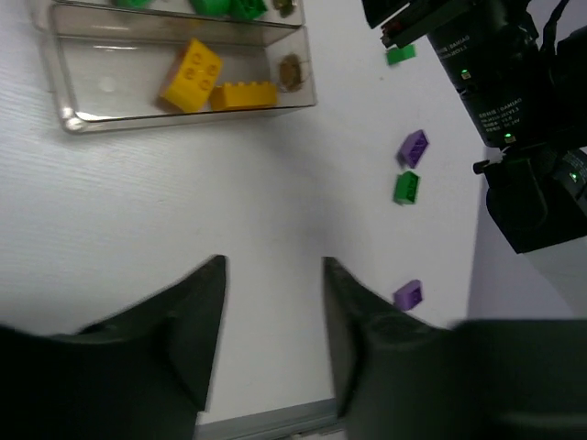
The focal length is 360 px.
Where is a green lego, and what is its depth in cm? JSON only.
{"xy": [408, 181], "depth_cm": 57.1}
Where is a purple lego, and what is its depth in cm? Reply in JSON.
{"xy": [408, 297], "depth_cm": 58.6}
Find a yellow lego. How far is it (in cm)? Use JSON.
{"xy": [229, 96], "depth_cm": 34.8}
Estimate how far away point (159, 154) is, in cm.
34.1
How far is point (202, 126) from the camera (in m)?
0.37
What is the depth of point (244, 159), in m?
0.40
